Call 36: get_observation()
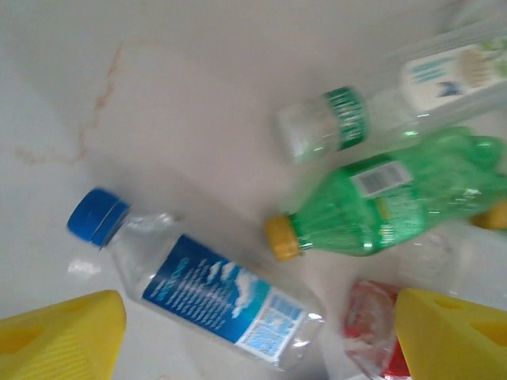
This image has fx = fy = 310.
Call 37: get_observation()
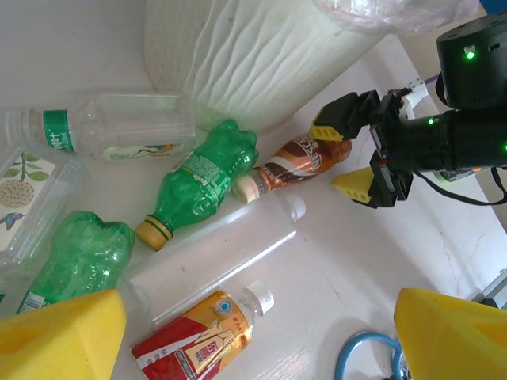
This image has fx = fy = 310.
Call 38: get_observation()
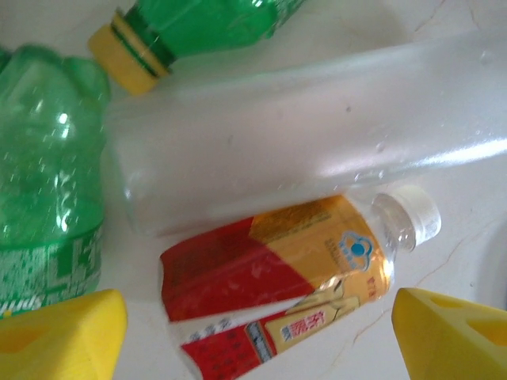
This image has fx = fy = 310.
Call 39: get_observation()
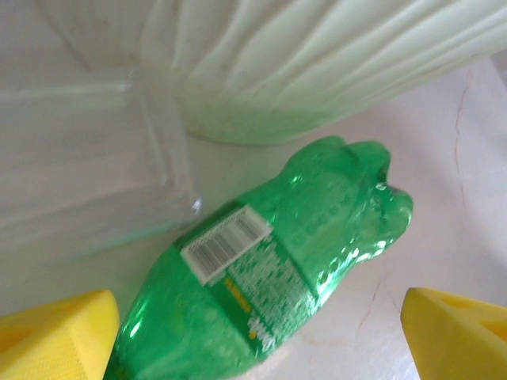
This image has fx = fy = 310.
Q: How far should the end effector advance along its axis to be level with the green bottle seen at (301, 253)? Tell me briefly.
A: Close to 0.9 inches.
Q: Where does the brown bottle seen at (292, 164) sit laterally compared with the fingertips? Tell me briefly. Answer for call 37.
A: Should be 1.6 inches to the right.
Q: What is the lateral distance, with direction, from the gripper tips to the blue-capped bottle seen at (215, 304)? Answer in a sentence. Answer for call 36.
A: I'd say 0.9 inches to the left.
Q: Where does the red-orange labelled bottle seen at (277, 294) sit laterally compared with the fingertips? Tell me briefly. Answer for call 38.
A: About 0.3 inches to the right, I think.
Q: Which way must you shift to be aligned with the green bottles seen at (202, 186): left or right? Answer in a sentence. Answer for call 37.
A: Pretty sure it's left.
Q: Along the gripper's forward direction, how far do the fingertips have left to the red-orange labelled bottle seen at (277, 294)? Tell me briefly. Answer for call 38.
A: Roughly 0.9 inches.
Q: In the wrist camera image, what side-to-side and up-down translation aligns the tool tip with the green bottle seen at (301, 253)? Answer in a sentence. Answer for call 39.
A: I'd say 0.6 inches to the right and 0.1 inches up.
